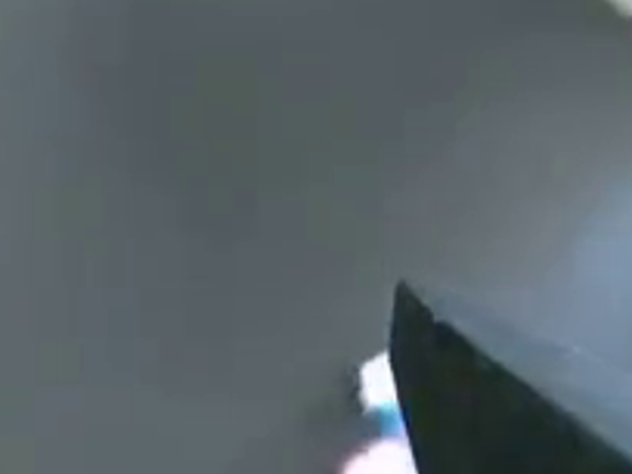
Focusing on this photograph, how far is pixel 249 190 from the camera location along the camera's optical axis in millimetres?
339

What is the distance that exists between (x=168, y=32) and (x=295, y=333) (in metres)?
0.11

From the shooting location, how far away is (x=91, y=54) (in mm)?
325

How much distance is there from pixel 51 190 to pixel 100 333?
4.6 centimetres

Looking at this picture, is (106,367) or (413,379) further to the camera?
(106,367)

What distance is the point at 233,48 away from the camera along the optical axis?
0.36 meters

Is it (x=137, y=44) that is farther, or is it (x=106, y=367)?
(x=137, y=44)

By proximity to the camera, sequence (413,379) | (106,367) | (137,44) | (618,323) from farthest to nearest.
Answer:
(618,323) → (137,44) → (106,367) → (413,379)

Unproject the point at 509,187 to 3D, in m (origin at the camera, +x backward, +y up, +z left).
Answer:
(-0.410, 0.020, -0.071)

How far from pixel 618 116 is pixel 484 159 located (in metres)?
0.09

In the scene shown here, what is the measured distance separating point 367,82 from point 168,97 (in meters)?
0.09

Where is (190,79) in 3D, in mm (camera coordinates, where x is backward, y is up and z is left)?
(-345, 55, 44)

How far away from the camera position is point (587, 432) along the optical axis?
7.7cm

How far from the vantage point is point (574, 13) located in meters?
0.49

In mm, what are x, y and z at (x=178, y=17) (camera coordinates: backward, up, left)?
(-354, 79, 50)

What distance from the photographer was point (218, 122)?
344 millimetres

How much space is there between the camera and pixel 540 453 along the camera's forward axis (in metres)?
0.08

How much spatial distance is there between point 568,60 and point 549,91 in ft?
0.09

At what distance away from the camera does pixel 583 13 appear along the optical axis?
19.28 inches

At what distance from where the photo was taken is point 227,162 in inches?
13.33

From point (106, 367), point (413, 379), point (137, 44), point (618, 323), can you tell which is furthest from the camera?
point (618, 323)

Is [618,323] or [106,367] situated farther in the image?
[618,323]

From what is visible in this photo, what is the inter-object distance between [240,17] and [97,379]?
156mm
